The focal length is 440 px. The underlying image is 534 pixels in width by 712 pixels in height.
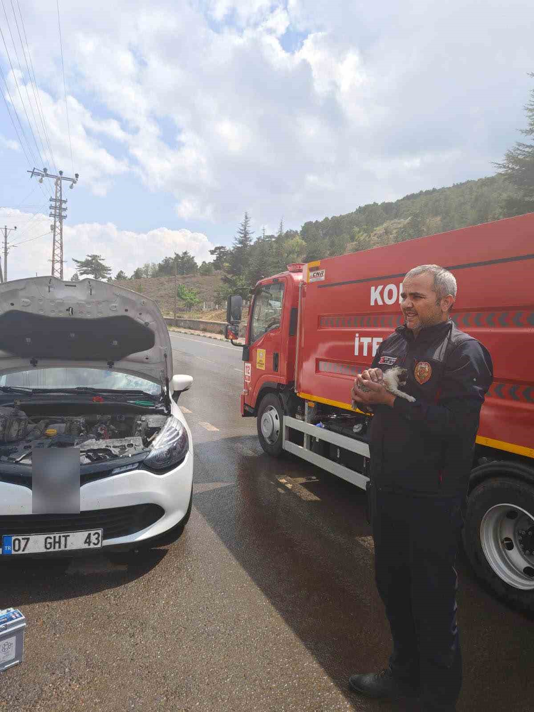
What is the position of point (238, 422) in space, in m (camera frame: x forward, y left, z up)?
(7.86, 0.50, -1.18)

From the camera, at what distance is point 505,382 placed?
274 cm

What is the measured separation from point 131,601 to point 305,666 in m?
1.13

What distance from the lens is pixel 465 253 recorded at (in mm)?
2996

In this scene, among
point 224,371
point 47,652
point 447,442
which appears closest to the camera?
point 447,442

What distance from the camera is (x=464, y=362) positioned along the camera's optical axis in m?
1.68

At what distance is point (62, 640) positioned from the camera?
91.9 inches

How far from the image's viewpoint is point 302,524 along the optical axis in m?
3.83

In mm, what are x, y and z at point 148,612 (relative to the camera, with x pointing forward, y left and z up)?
(2600, 695, -1500)

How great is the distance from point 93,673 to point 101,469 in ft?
3.63

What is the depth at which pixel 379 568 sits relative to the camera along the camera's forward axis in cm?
200

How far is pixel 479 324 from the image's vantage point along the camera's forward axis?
2896mm

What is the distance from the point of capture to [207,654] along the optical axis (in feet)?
7.43

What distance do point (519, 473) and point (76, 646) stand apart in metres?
2.63

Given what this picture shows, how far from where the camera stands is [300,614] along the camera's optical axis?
103 inches

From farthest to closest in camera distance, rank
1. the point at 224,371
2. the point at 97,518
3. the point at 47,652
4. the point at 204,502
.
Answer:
the point at 224,371 > the point at 204,502 > the point at 97,518 > the point at 47,652

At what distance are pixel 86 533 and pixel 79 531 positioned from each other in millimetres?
38

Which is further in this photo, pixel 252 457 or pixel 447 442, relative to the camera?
pixel 252 457

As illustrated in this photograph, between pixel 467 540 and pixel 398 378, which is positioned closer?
pixel 398 378

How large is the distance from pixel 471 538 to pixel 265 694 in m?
1.68

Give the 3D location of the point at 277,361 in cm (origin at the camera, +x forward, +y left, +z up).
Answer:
(554, -13, -6)

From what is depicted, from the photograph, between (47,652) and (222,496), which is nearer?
(47,652)

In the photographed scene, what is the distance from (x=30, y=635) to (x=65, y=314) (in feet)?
8.29
